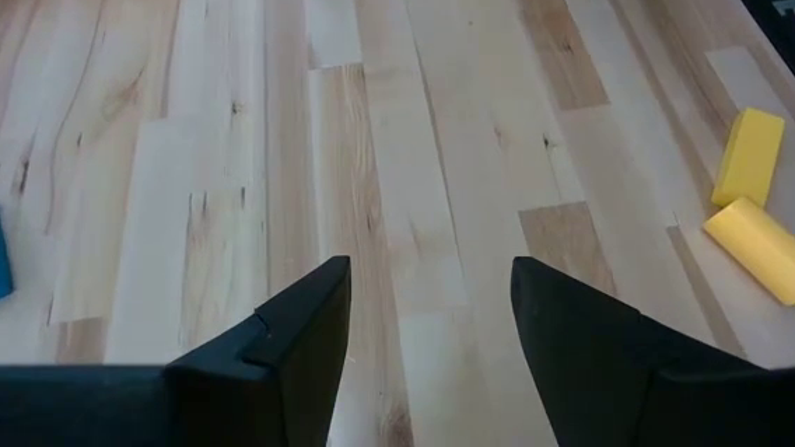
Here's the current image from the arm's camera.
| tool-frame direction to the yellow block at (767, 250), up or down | down |
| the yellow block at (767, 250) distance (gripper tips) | 0.243 m |
